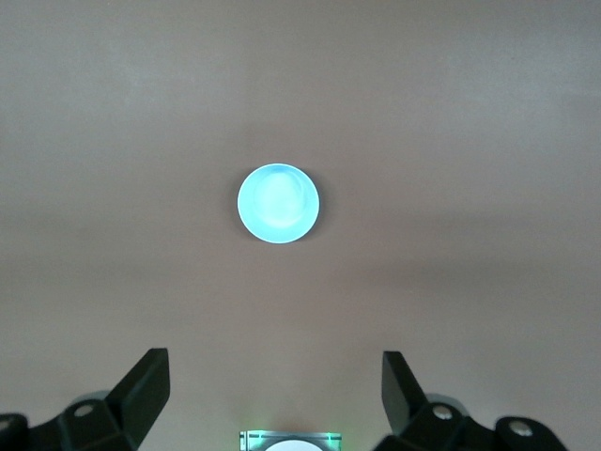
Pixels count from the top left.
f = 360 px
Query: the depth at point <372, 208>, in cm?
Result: 58.5 centimetres.
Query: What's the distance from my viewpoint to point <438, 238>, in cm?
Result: 59.8 centimetres.
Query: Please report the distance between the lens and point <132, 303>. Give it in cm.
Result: 62.7 centimetres.
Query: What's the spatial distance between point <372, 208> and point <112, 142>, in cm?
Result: 41.9 centimetres.
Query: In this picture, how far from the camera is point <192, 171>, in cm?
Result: 57.0 centimetres.
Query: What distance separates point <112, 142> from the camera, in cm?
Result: 55.8 centimetres.
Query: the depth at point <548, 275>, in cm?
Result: 61.5 centimetres.
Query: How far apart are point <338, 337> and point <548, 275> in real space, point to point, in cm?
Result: 37.5 centimetres.
